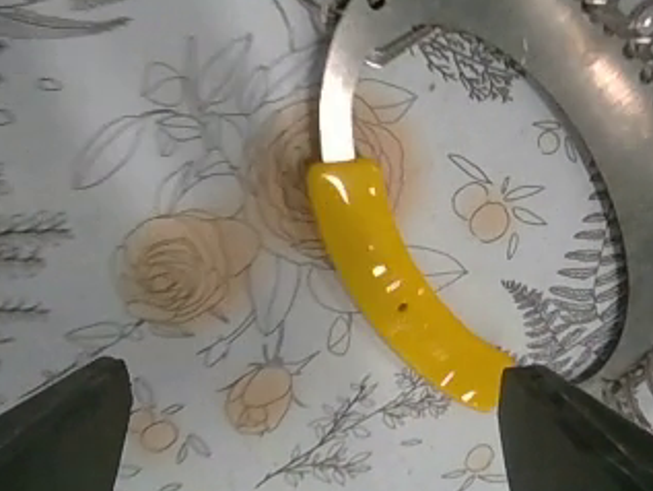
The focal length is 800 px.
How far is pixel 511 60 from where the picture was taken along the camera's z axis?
19.3 centimetres

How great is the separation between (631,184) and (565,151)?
0.067 ft

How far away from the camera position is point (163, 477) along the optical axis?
0.197 m

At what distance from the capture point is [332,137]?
0.602 ft

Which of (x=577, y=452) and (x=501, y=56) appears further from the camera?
(x=501, y=56)

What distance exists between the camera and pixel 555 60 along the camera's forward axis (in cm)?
19.2

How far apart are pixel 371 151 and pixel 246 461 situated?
0.083m

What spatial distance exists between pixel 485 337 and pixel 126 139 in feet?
0.338

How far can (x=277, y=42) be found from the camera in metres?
0.178

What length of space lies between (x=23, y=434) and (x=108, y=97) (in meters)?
0.090

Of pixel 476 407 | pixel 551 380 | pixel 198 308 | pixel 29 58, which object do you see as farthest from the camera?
pixel 476 407

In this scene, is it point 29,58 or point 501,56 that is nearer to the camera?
point 29,58

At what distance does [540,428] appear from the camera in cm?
12.6

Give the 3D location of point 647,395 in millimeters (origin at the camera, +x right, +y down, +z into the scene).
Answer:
(93, 43, 228)

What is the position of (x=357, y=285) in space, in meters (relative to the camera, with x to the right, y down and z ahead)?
(0.007, 0.010, 0.191)

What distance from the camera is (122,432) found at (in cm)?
14.4

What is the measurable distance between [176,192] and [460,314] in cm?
7.8

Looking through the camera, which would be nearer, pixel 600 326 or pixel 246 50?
pixel 246 50

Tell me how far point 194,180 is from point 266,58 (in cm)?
3.1

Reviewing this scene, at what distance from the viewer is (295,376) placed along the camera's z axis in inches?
7.83

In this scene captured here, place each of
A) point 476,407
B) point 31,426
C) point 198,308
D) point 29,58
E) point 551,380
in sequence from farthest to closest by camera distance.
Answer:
1. point 476,407
2. point 198,308
3. point 29,58
4. point 551,380
5. point 31,426

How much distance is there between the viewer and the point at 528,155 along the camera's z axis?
200 mm

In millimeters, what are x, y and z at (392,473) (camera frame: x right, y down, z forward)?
(18, 61, 213)
